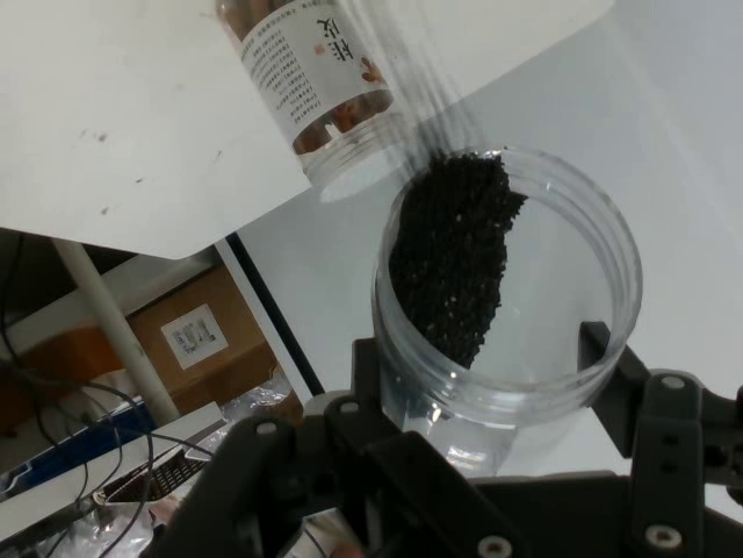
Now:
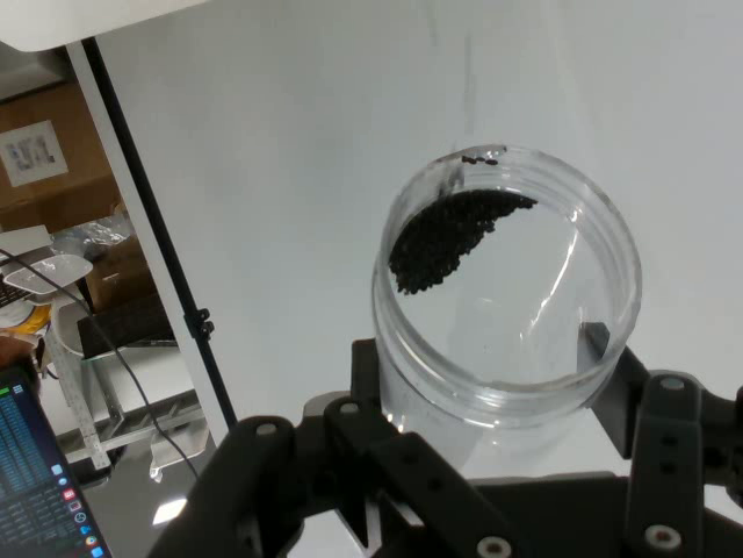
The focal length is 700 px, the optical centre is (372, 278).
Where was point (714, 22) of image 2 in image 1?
out of view
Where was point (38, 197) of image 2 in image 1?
[206, 374]
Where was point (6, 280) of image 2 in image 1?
[187, 455]
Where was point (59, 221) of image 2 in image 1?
[227, 392]
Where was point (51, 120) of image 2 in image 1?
[208, 303]
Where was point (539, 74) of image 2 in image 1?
[658, 160]
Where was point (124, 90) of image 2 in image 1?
[266, 264]
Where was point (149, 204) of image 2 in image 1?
[303, 367]
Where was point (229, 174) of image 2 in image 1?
[370, 321]
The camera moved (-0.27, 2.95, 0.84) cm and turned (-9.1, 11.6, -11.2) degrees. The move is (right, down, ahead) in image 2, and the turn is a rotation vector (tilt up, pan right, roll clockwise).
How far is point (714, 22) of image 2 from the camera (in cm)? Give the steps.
Match in image 1: out of view, so can't triangulate
Depth: about 97.5 cm
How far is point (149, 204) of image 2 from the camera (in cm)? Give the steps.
Match in image 1: (303, 367)
Lens distortion: small
Corrected for the turn = (303, 367) rotated by (9.1, -11.6, 11.2) degrees = (151, 227)
Disparity in y = 227 - 204 = 23 px
Pixels from centre = 227 - 278 = -51 px
Depth = (focal length * move down - pixels from centre * move ahead) / disparity = (700 * 2.95 - (-51) * 0.84) / 23 = (2065 - (-42.84)) / 23 = 2107.84 / 23 = 91.6 cm
